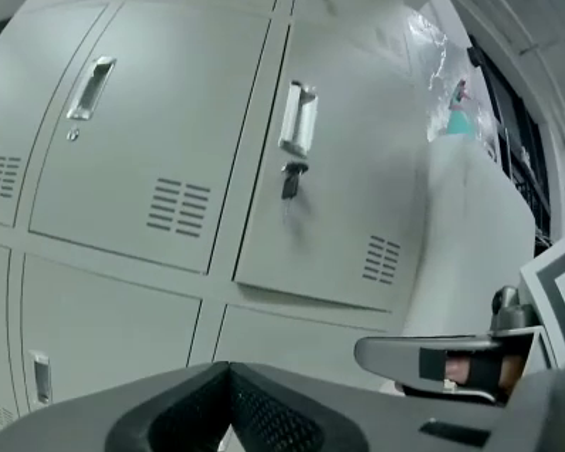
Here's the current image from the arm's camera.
deeper object, the point at column 369, row 178 vs the point at column 102, row 327 ... point at column 369, row 178
the handle seen at column 295, row 137 depth estimate (cm) ... 27.4
measured depth of the point at column 300, row 127 (cm) ... 27.8
the point at column 138, row 188 z distance from camera (cm) ... 21.7
distance between the point at column 232, row 404 and the handle seen at column 295, row 137 (cm) ... 28.1
viewer distance to the point at column 155, row 64 (cm) ... 23.4
measured distance the point at column 73, row 181 to the point at column 369, row 178 (cm) ... 40.1
greater camera distance (the point at column 73, row 181, the point at column 232, row 404) ... point at column 73, row 181
